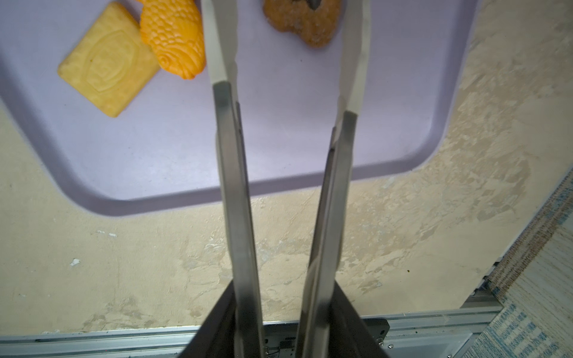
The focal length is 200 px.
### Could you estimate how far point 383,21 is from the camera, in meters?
About 0.141 meters.

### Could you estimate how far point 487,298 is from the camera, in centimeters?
About 35.9 centimeters.

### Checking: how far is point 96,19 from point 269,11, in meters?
About 0.108 meters.

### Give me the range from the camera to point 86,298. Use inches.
About 8.7 inches.

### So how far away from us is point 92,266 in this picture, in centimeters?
About 20.4 centimeters.

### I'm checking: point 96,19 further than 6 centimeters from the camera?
Yes.

